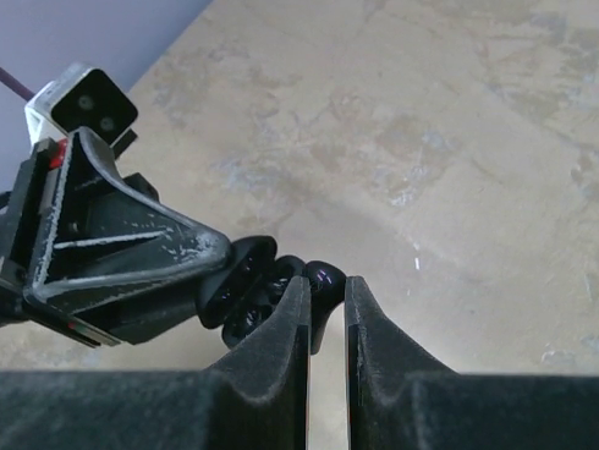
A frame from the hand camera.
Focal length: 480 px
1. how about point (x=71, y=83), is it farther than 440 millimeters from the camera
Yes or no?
no
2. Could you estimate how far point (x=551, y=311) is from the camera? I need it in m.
approx. 0.299 meters
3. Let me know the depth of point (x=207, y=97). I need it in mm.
approx. 530 millimeters
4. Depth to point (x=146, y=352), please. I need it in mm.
approx. 409 millimeters
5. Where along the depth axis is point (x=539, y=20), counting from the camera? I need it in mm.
approx. 407 millimeters
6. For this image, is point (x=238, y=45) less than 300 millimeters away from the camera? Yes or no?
no
